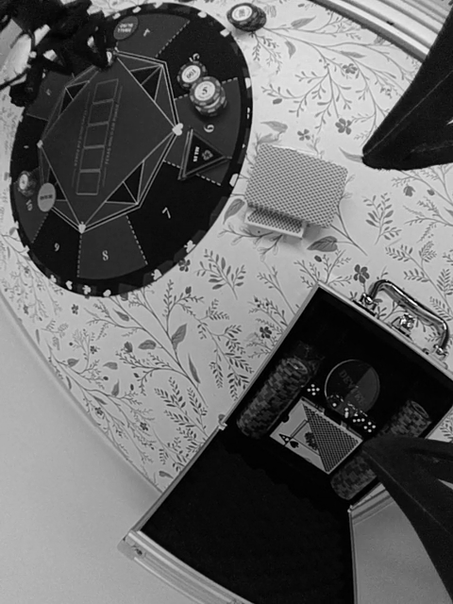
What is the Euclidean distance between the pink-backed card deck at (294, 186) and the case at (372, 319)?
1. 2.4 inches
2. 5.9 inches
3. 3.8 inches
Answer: 2
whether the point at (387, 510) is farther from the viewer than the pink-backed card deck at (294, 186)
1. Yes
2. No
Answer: 1
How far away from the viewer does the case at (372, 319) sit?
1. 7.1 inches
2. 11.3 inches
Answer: 2
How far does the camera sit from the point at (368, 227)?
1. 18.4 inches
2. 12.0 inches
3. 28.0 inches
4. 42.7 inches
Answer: 2
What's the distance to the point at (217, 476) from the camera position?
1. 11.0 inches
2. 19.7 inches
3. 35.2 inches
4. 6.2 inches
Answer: 1
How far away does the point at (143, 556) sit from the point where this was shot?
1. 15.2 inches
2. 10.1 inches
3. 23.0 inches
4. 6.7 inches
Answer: 4
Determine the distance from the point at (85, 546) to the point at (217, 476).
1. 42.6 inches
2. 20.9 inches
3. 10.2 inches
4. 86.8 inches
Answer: 3
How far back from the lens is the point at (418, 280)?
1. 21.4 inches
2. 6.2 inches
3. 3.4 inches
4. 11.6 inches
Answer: 4
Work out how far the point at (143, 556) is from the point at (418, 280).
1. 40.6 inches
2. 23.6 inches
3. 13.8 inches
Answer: 3
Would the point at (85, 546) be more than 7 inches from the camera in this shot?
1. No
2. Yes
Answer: 2
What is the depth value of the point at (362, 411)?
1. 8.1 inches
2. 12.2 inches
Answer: 2
